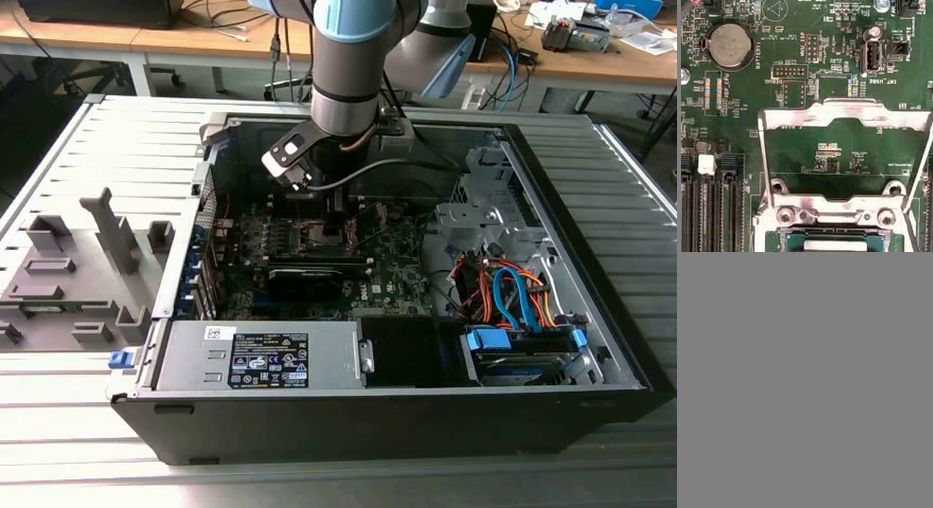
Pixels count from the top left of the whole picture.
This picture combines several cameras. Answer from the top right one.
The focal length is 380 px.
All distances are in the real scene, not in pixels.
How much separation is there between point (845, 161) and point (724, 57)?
0.244ft

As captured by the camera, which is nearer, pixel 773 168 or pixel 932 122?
pixel 932 122

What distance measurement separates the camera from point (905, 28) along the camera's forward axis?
0.582ft

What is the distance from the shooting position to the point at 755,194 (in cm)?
17.8

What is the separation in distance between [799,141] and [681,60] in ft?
0.225

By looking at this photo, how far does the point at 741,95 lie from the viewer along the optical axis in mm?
178

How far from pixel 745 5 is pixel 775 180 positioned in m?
0.085

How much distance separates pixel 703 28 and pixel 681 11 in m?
0.019

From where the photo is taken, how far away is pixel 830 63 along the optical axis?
0.178 m

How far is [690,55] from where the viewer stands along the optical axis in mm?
178

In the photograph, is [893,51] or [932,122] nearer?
[932,122]

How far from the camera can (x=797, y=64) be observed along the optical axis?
0.582 feet

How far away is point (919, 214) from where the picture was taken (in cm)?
17.7

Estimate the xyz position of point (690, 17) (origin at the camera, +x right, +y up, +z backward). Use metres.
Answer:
(-0.056, 0.052, -0.178)

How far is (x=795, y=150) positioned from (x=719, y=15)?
0.241 feet

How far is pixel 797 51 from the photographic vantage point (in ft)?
0.584

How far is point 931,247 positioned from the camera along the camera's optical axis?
0.574ft

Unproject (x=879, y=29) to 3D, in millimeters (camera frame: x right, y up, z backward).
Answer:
(32, 43, -166)

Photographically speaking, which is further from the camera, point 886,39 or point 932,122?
point 886,39

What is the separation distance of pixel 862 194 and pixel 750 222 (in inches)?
2.15

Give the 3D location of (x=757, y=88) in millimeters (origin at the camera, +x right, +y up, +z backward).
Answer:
(-23, 18, -178)
